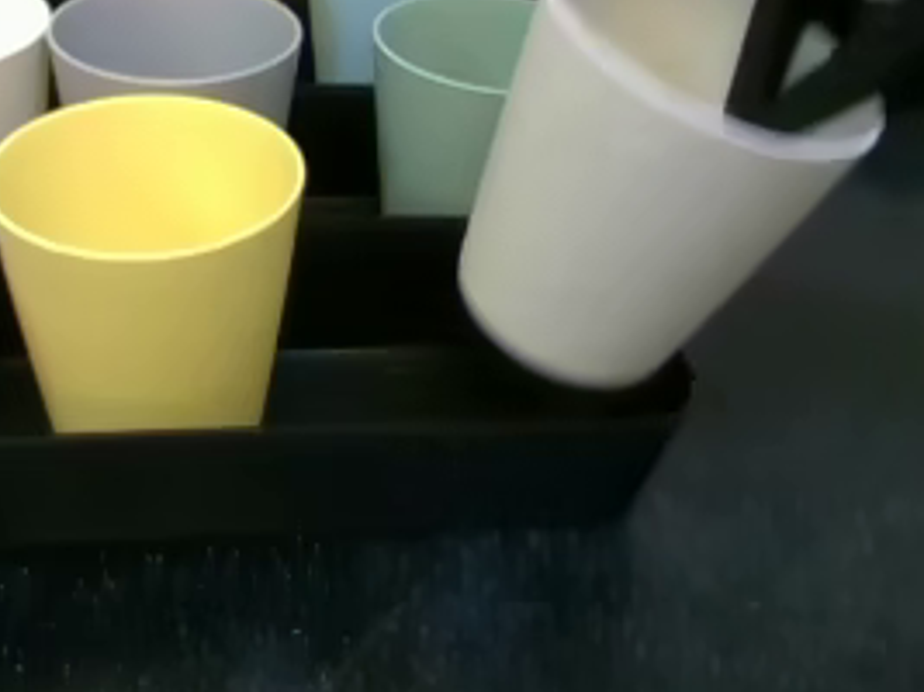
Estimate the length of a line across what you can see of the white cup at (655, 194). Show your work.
Real span ≈ 6.7 cm
Edges: (518, 68), (745, 276)
Span in the image = sqrt((745 - 518)^2 + (276 - 68)^2) = 308 px
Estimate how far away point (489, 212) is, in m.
0.26
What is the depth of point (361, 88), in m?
0.39
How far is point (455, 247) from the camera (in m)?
0.33
